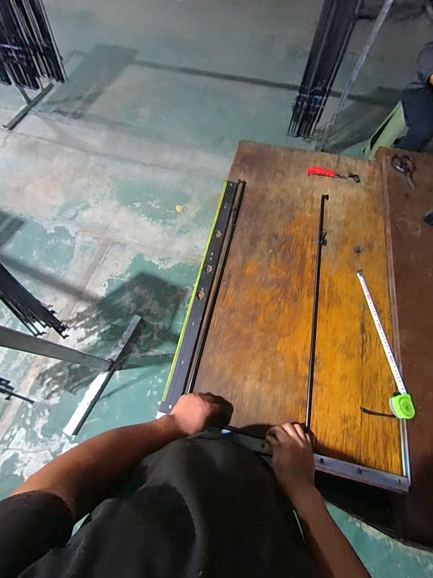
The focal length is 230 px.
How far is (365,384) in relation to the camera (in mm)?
669

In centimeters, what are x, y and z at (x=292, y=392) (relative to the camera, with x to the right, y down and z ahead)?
(21.9, 29.7, 66.7)

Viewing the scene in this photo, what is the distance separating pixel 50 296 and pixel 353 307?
5.759ft

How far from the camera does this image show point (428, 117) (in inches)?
62.22

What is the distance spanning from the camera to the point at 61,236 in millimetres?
1770

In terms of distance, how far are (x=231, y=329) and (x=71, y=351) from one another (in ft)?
2.431

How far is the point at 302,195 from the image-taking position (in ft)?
3.131

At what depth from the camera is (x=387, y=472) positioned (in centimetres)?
58.1

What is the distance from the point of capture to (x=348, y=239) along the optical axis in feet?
2.833

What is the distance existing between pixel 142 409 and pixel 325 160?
1599mm

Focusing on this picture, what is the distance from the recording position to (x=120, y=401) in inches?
52.85

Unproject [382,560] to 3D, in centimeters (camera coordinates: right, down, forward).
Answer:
(76.9, 125.8, 107.8)

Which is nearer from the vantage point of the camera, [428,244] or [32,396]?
[428,244]

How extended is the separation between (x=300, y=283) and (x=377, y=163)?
0.707 meters

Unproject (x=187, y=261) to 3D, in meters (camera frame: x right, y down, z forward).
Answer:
(-0.214, -0.204, 1.722)

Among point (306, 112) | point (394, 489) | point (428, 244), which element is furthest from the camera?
point (306, 112)

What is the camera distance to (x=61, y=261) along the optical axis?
5.743 feet

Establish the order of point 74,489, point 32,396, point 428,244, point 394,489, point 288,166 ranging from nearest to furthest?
point 74,489 → point 394,489 → point 428,244 → point 288,166 → point 32,396

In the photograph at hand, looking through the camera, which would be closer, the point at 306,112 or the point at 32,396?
the point at 32,396

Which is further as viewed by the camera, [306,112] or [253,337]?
[306,112]

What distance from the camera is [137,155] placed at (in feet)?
6.880

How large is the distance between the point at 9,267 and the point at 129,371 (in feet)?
4.290

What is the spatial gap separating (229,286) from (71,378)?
1.216 metres
